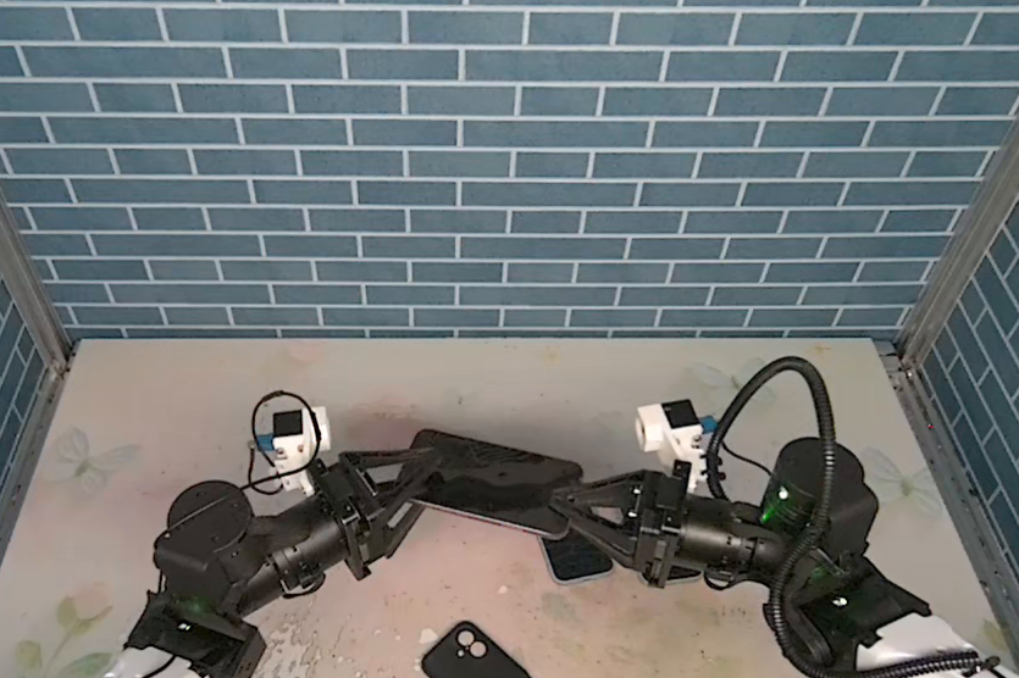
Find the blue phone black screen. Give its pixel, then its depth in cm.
(566, 563), 100.4 cm
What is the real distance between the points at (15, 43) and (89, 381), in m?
0.440
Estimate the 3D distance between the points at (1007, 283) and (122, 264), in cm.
109.9
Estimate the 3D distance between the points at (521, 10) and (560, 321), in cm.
44.2
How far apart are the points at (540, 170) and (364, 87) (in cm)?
22.4
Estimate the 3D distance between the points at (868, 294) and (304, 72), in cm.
79.0
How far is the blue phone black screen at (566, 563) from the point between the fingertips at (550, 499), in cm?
30.4
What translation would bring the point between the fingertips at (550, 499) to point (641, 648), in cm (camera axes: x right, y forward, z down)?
12.3, 24.0, 17.8
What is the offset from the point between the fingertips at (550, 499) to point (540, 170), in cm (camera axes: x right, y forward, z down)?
2.4, 33.5, -36.0
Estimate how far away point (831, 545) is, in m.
0.603
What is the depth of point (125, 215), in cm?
111.5
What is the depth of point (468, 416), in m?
1.176
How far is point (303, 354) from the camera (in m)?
1.236
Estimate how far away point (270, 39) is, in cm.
93.9
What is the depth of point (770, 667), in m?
0.945
